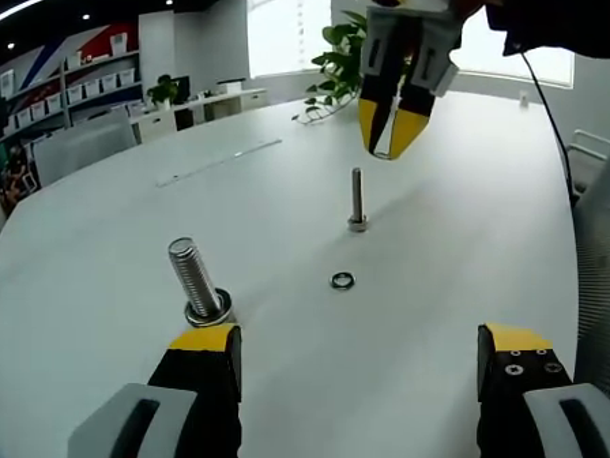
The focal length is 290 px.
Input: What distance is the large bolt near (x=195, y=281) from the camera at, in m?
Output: 0.167
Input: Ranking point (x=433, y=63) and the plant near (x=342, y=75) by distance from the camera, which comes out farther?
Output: plant near (x=342, y=75)
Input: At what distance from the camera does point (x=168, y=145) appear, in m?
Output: 0.813
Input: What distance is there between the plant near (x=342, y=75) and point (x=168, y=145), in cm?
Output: 57.5
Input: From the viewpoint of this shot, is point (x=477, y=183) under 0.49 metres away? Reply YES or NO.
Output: YES.
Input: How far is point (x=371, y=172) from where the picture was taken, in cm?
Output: 41.0
